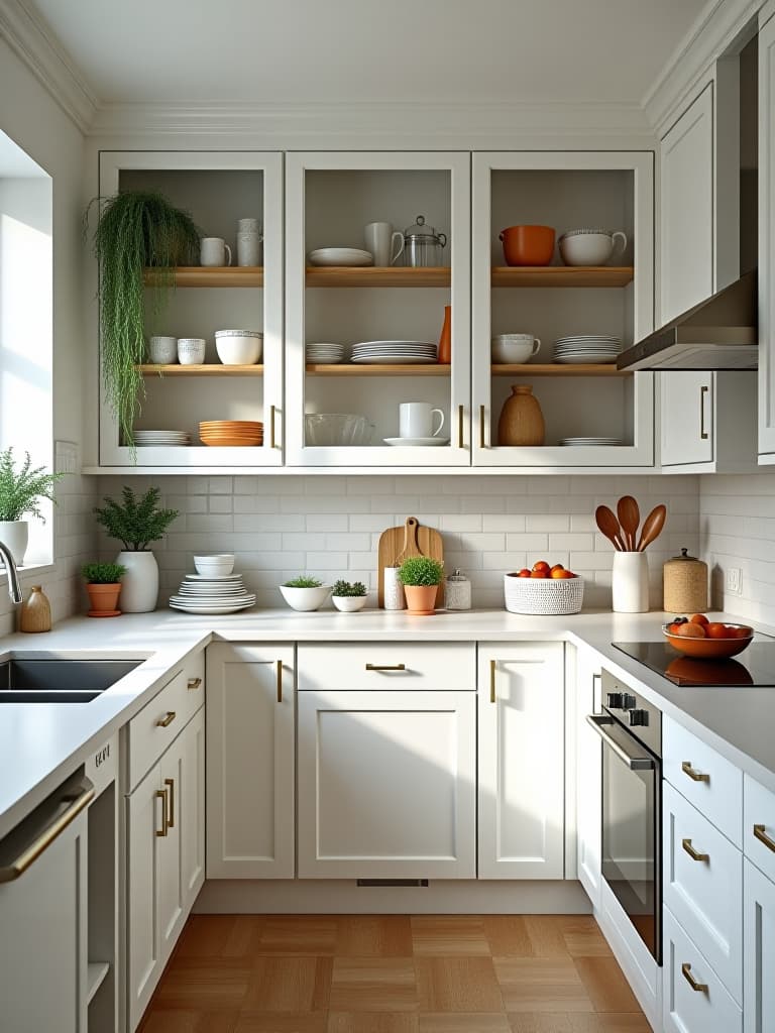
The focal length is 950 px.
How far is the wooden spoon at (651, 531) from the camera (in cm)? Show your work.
Edges: (662, 504), (642, 552)
Physical size parallel to the image plane ≈ 19.1 cm
Size in the image = √((662 − 642)² + (552 − 504)²) = 52 px
Distance = focal length × physical size / size in the image = 950 × 19.1 / 52 = 348.9 cm
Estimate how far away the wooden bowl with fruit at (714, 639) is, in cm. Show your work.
Edges: (663, 632), (751, 641)
Physical size parallel to the image plane ≈ 22.5 cm
Size in the image = √((751 − 663)² + (641 − 632)²) = 88 px
Distance = focal length × physical size / size in the image = 950 × 22.5 / 88 = 242.9 cm
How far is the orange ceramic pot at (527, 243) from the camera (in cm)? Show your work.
Edges: (499, 240), (556, 240)
Physical size parallel to the image plane ≈ 19.9 cm
Size in the image = 556 − 499 = 57 px
Distance = focal length × physical size / size in the image = 950 × 19.9 / 57 = 331.7 cm
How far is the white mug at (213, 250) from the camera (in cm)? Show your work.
Edges: (200, 252), (231, 252)
Physical size parallel to the image plane ≈ 11.2 cm
Size in the image = 231 − 200 = 31 px
Distance = focal length × physical size / size in the image = 950 × 11.2 / 31 = 343.2 cm
